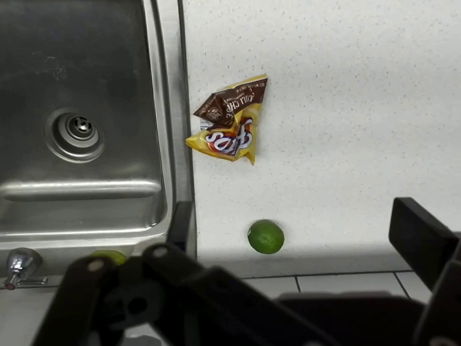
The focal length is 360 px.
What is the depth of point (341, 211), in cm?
65.3
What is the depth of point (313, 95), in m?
0.54
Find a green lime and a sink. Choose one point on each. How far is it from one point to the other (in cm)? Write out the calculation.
Green lime: pixel (266, 236), depth ~ 64.3 cm
Sink: pixel (0, 86), depth ~ 63.9 cm
Difference across the image ~ 53.5 cm
Depth difference = 64.3 - 63.9 = 0.4 cm
Total distance = sqrt(difference across the image**2 + depth difference**2) = sqrt(53.5**2 + 0.4**2) = 53.5 cm
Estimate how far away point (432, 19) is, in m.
0.49
